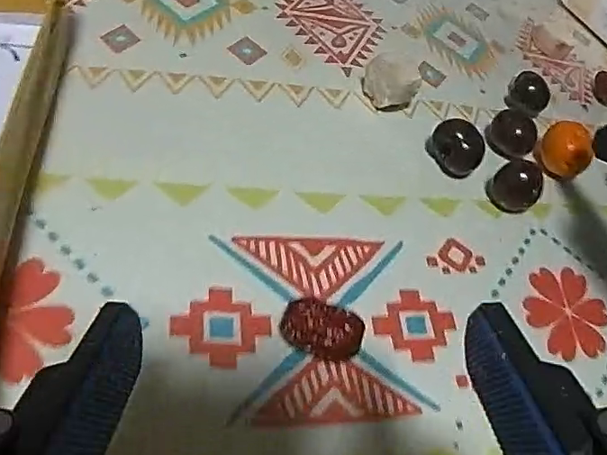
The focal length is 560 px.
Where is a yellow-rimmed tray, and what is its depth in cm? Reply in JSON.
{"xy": [22, 131], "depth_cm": 19.2}
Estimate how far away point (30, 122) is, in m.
0.204
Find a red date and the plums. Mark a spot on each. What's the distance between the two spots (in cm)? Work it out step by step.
Red date: pixel (321, 328), depth ≈ 19.0 cm
Plums: pixel (515, 131), depth ≈ 28.9 cm
Difference across the image ≈ 13.3 cm
Depth difference = 28.9 - 19.0 = 9.9 cm
Distance = sqrt(difference across the image^2 + depth difference^2) = sqrt(13.3^2 + 9.9^2) = 16.6 cm
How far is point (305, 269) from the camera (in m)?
0.223
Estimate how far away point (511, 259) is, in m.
0.254
